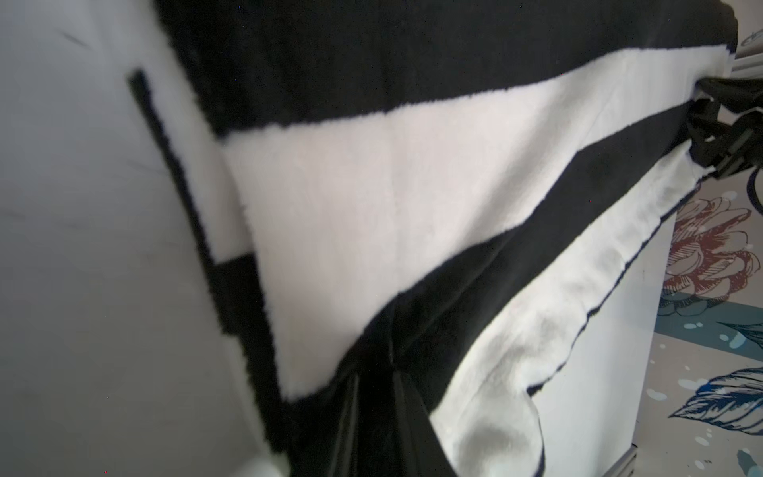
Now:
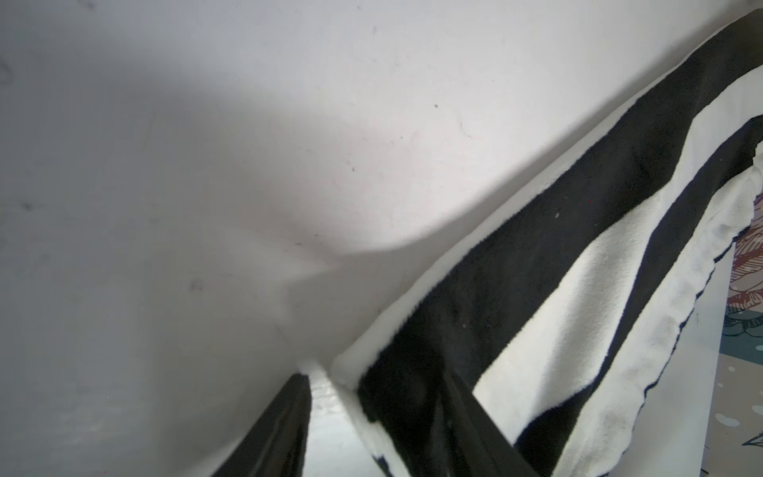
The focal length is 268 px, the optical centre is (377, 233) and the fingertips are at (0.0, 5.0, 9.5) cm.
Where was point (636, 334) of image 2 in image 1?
[582, 247]
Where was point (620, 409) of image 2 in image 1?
[561, 320]
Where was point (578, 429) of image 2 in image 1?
[509, 312]
